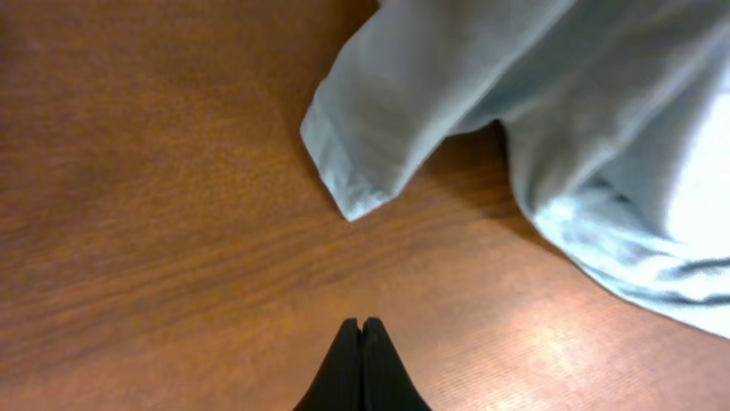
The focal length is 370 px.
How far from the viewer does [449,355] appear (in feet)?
0.70

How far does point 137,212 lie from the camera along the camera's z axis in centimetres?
17.9

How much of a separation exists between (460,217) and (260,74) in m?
0.14

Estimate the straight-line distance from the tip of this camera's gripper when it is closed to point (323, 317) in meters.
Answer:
0.11

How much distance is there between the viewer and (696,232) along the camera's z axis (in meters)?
0.24

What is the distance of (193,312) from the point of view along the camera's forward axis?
0.18m

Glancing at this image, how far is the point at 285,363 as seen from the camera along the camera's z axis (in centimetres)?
18.7

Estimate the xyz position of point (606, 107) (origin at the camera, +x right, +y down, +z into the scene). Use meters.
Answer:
(0.089, -0.037, 0.137)

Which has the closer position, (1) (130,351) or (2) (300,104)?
(1) (130,351)

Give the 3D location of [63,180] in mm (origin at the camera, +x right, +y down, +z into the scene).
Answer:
(-142, -12, 172)

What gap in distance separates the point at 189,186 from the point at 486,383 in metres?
0.20

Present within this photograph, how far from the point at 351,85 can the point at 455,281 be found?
129mm

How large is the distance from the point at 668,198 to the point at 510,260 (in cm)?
9.2

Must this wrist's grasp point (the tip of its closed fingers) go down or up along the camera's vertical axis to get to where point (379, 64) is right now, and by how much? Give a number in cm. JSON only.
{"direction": "up", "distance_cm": 9.2}

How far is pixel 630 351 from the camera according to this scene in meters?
0.25

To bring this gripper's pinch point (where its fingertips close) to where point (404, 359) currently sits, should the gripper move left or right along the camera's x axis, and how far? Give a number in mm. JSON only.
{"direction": "right", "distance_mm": 22}

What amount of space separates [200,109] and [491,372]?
0.22 meters

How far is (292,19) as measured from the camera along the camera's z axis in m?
0.22

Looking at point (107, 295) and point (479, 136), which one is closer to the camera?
point (107, 295)

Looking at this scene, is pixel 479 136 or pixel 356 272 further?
pixel 479 136

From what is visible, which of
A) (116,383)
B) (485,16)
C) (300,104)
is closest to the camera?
(485,16)

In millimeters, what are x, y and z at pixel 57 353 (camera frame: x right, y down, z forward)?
(-135, 64, 161)

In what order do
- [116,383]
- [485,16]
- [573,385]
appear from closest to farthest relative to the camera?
[485,16] < [116,383] < [573,385]

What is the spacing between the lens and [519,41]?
114 mm

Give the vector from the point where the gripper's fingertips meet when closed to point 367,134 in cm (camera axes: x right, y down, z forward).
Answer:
(0.2, -6.8, 7.9)

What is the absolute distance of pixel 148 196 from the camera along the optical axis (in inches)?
7.15

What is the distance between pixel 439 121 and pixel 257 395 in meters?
0.15
